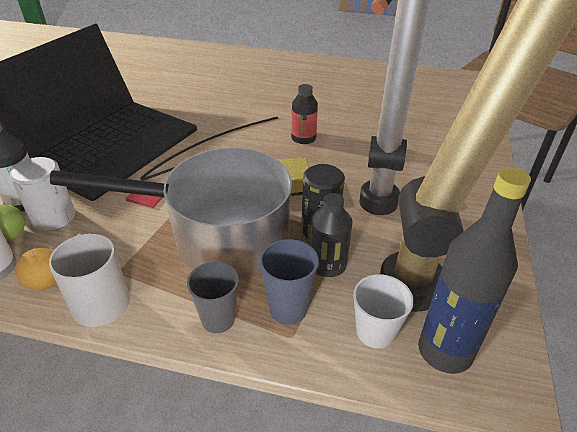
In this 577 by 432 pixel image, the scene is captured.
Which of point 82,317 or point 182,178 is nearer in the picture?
point 82,317

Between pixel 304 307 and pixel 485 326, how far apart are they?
236 millimetres

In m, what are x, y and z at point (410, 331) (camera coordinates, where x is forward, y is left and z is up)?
(0.702, -0.175, -0.166)

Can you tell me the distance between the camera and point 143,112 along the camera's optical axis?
1.129 m

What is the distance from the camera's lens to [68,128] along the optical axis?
1.048 m

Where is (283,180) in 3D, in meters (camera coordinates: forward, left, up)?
(0.816, 0.008, 0.060)

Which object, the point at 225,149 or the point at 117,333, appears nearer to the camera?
the point at 117,333

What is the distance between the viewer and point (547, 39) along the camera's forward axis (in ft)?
1.536

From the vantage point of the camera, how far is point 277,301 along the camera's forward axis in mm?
668

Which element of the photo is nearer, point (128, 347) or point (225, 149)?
point (128, 347)

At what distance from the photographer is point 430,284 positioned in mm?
722

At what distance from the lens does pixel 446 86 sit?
4.162 ft

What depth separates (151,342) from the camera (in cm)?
68.5

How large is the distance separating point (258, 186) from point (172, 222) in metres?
0.192

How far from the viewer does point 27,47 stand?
142.4 cm

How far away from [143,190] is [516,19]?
0.549 meters

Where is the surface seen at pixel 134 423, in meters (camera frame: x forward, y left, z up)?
(1.288, 0.405, -0.547)

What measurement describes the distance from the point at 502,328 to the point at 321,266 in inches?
10.91

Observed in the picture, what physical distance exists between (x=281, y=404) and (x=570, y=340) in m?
0.902

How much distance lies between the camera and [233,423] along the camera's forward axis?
129.1cm
